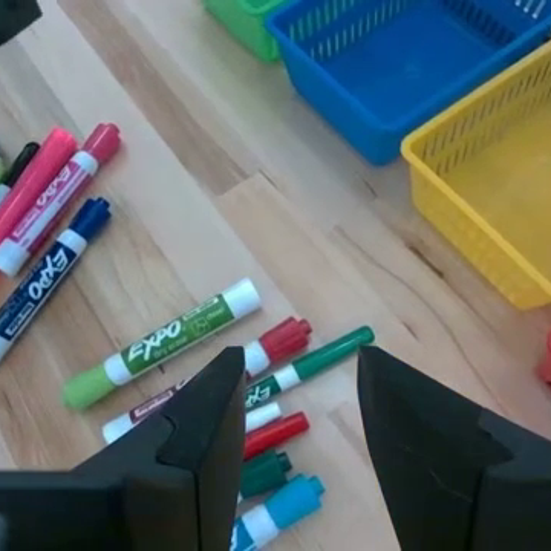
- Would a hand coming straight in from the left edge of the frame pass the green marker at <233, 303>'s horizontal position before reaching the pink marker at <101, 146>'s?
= no
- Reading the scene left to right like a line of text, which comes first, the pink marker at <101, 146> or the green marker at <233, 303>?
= the pink marker
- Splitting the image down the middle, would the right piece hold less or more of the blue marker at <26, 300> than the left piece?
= less
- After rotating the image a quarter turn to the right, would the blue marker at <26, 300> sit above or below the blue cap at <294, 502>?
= above
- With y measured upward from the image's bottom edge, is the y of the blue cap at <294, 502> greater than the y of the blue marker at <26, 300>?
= no
